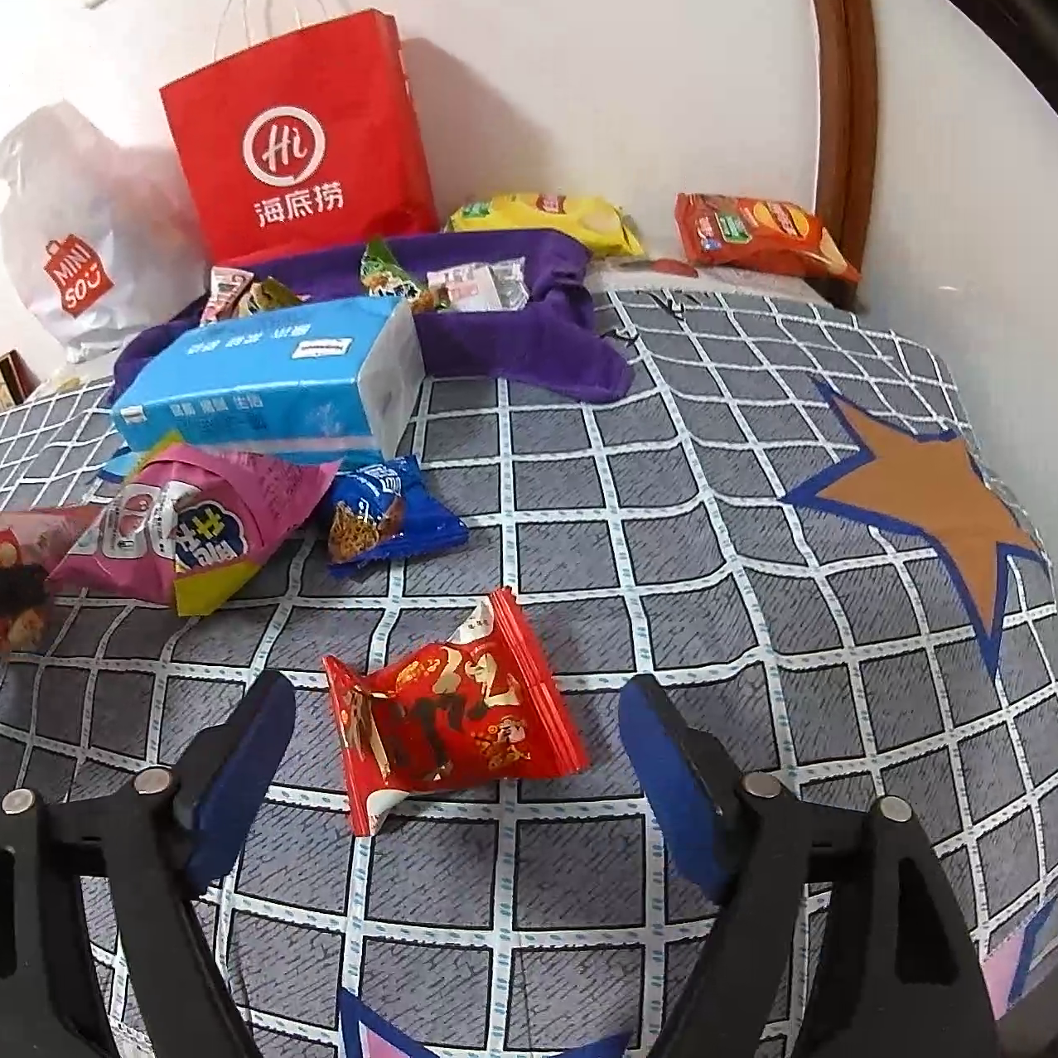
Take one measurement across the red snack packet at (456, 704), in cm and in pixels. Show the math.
Physical span ≈ 6.1 cm
Endpoints: (340, 739), (552, 676)
Span in the image = √((552 - 340)² + (739 - 676)²) = 221 px
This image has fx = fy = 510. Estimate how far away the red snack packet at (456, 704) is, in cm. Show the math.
Depth = focal length · physical span / span in the image = 510 · 6.1 / 221 = 14.1 cm
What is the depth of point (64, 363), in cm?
49.2
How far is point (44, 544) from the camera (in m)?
0.159
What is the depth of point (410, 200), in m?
0.385
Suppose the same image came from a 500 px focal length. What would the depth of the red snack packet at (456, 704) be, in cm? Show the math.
Depth = focal length · physical span / span in the image = 500 · 6.1 / 221 = 13.8 cm
